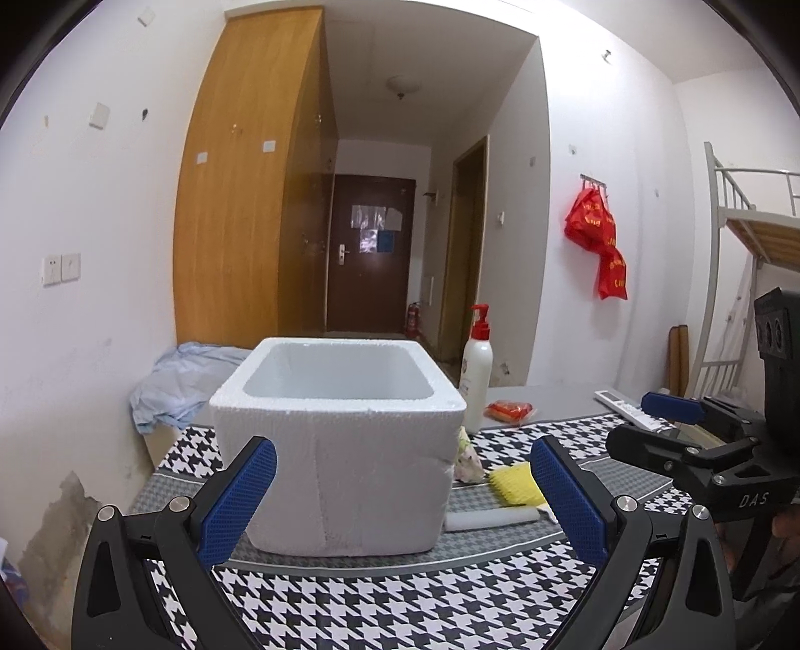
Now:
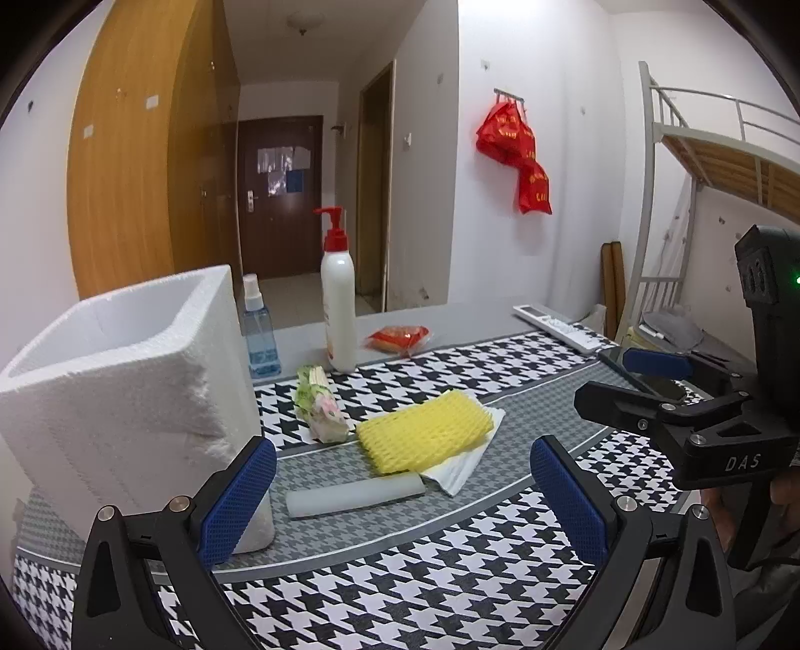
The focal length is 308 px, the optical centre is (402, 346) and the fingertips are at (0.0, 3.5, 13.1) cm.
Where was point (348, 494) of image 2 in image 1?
[487, 517]
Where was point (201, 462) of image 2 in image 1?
[436, 478]
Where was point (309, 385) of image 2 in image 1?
[460, 439]
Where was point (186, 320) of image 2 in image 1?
[444, 389]
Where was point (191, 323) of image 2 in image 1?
[450, 391]
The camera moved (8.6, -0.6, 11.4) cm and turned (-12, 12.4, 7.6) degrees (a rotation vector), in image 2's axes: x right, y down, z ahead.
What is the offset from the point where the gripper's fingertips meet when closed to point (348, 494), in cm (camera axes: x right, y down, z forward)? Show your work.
In image 1: (487, 517)
Lens distortion: too large to triangulate
Estimated depth ~ 21.3 cm
Right of the camera ~ -4.1 cm
Down from the camera ~ 11.2 cm
Offset = (right, down, depth) - fingertips = (-4.1, 11.2, 21.3) - (0.0, 3.5, 13.1) = (-4.1, 7.7, 8.2) cm
If I closed now, would that point be between the fingertips? no
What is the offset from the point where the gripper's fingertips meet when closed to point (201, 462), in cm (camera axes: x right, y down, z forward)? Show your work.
In image 1: (436, 478)
Lens distortion: too large to triangulate
Estimated depth ~ 11.9 cm
Right of the camera ~ -9.8 cm
Down from the camera ~ 5.6 cm
Offset = (right, down, depth) - fingertips = (-9.8, 5.6, 11.9) - (0.0, 3.5, 13.1) = (-9.8, 2.1, -1.2) cm
If I closed now, would that point be between the fingertips? no
